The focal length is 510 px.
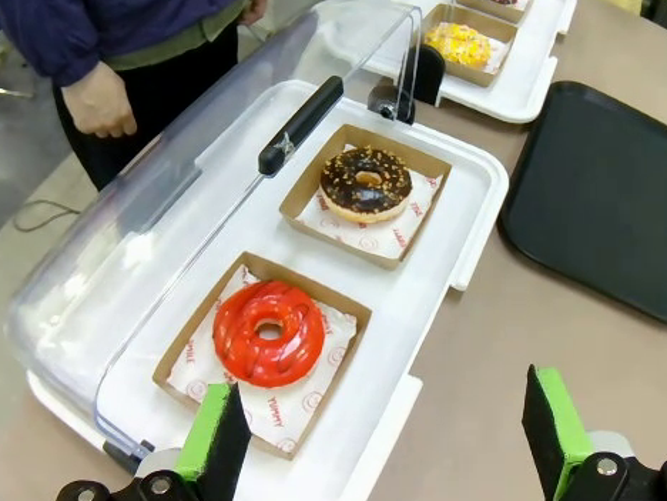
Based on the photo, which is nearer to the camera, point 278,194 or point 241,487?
point 241,487

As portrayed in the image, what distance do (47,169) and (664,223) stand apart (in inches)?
74.78

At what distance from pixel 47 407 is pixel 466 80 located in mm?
629

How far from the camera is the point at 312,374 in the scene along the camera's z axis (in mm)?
429

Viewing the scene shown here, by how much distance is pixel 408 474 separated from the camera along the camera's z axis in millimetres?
386

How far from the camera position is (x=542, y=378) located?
0.125 metres

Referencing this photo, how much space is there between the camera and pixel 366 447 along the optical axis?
38.0 centimetres

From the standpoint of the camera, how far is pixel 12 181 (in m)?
1.670

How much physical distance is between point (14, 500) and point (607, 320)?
0.592 metres

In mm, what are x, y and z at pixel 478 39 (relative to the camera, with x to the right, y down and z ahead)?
(203, -300, 668)

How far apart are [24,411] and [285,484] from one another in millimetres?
252

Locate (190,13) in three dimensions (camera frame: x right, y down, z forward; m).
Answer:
(-0.191, -0.310, 0.612)

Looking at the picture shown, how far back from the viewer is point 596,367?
1.451ft

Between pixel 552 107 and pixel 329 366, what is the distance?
0.478 metres

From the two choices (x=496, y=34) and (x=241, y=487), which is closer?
(x=241, y=487)

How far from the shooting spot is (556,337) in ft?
1.510

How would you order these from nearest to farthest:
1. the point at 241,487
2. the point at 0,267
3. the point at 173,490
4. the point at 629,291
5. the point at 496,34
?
1. the point at 173,490
2. the point at 241,487
3. the point at 629,291
4. the point at 496,34
5. the point at 0,267

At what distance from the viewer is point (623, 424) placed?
1.340 feet

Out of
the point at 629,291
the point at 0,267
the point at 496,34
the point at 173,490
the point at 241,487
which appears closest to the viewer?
the point at 173,490

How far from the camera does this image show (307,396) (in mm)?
418

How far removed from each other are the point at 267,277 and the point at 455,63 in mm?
398

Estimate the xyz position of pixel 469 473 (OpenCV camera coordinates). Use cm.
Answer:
(11.1, 18.4, 38.7)

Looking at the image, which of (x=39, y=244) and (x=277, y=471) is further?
(x=39, y=244)
